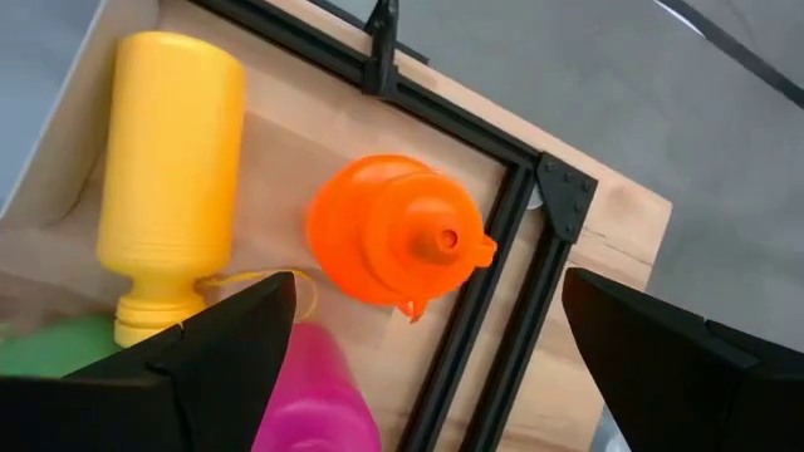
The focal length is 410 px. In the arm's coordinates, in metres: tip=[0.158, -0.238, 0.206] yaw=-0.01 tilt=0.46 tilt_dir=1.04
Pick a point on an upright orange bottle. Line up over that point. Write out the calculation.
Upright orange bottle: pixel (402, 245)
Going straight down, the gripper lands at: (408, 280)
Error right in the picture ~ -0.003 m
Error up in the picture ~ 0.012 m
Picture right, in the arm's axes = (cos(yaw), sin(yaw)) = (cos(-0.01), sin(-0.01)) = (1.000, -0.010)
Picture up, in the arm's axes = (-sin(yaw), cos(yaw)) = (0.010, 1.000)
Move = error right * picture right + error up * picture up = -0.003 * (1.000, -0.010) + 0.012 * (0.010, 1.000) = (-0.003, 0.012) m
New position = tip + move = (0.158, -0.238) + (-0.003, 0.012) = (0.155, -0.226) m
Distance to move = sqrt((-0.003)**2 + 0.012**2) = 0.012 m
Already lined up (within 0.02 m)? 0.012 < 0.02, so yes
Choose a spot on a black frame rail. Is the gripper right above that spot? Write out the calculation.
Black frame rail: pixel (467, 308)
Going straight down, the gripper lands at: (408, 280)
Error right in the picture ~ 0.094 m
Error up in the picture ~ -0.042 m
Picture right, in the arm's axes = (cos(yaw), sin(yaw)) = (cos(-0.01), sin(-0.01)) = (1.000, -0.010)
Picture up, in the arm's axes = (-sin(yaw), cos(yaw)) = (0.010, 1.000)
Move = error right * picture right + error up * picture up = 0.094 * (1.000, -0.010) + (-0.042) * (0.010, 1.000) = (0.094, -0.043) m
New position = tip + move = (0.158, -0.238) + (0.094, -0.043) = (0.252, -0.281) m
Distance to move = sqrt(0.094**2 + (-0.043)**2) = 0.103 m
Lined up (within 0.02 m)? 0.103 >= 0.02, so no
